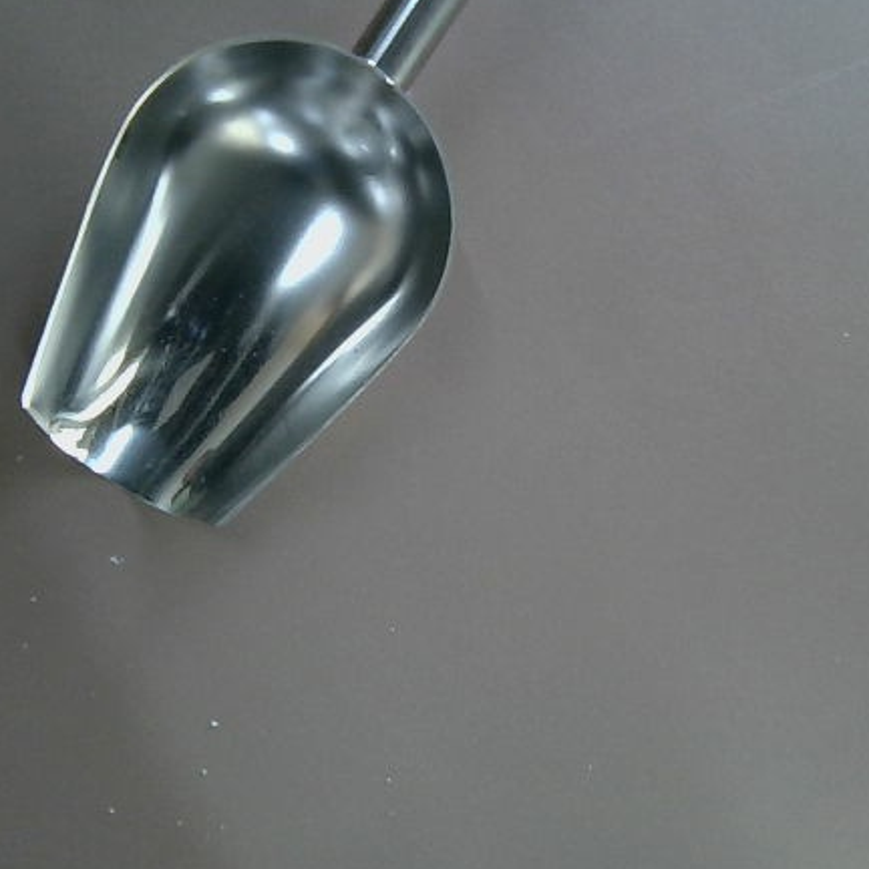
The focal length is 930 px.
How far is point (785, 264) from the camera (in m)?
0.321
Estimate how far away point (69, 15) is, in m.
0.282
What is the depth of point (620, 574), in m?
0.320
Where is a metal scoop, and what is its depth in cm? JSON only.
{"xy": [240, 276], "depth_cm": 26.6}
